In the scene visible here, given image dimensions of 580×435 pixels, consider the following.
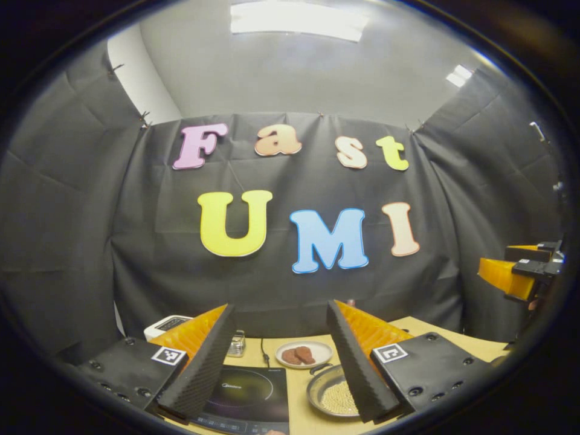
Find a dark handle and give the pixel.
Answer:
[320, 367]

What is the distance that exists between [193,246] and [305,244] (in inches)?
19.86

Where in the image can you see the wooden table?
(298, 417)

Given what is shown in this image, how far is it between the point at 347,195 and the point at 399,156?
609mm

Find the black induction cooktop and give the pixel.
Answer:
(248, 393)

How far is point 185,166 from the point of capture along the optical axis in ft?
3.105

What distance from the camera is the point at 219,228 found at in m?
0.823

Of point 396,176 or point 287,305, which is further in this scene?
point 396,176

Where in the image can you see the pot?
(330, 396)

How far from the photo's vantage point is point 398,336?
7.6 centimetres

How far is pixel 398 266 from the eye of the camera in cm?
82.4

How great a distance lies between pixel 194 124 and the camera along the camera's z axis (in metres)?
1.105

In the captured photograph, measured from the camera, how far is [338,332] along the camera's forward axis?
10.5cm

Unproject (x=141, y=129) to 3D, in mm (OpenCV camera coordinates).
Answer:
(-1151, -805, 1029)

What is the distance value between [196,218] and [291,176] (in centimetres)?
53.0

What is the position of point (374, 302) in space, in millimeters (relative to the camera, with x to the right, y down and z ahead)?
(413, 455, 776)

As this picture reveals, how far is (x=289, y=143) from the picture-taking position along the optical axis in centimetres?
107.9

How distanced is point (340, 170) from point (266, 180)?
41.7 centimetres

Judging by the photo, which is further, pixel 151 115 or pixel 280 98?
pixel 280 98

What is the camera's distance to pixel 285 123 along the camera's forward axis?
1.174 m

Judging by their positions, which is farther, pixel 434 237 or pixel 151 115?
pixel 151 115
